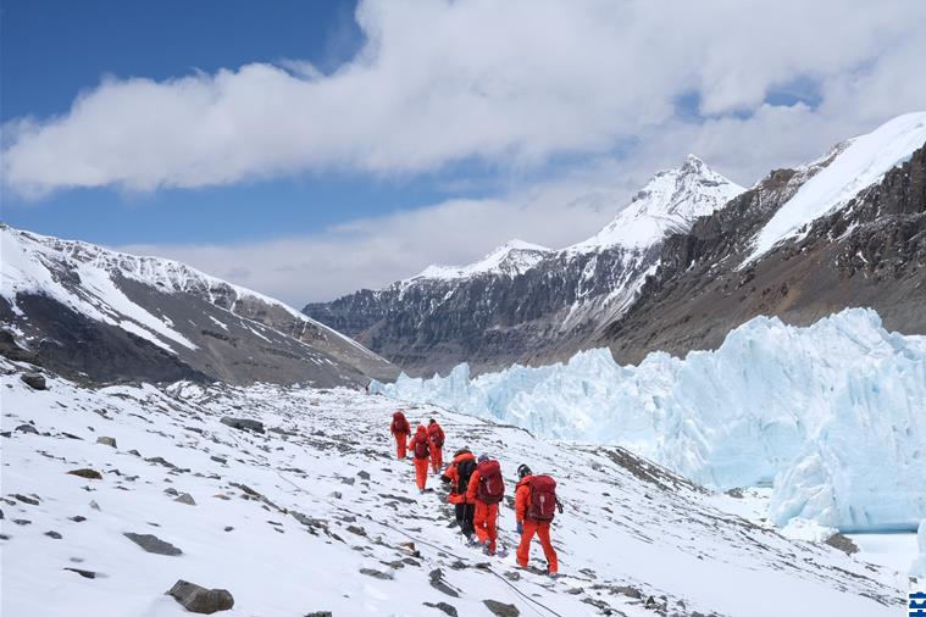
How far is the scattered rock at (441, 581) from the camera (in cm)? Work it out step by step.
Edge pixels: (434, 569), (457, 597)
Actual span ≈ 35.0 cm
Span in the image = √((457 − 434)² + (597 − 569)²) = 36 px
Focal length ≈ 750 px
Depth = focal length × actual span ÷ span in the image = 750 × 35.0 ÷ 36 = 729.2 cm
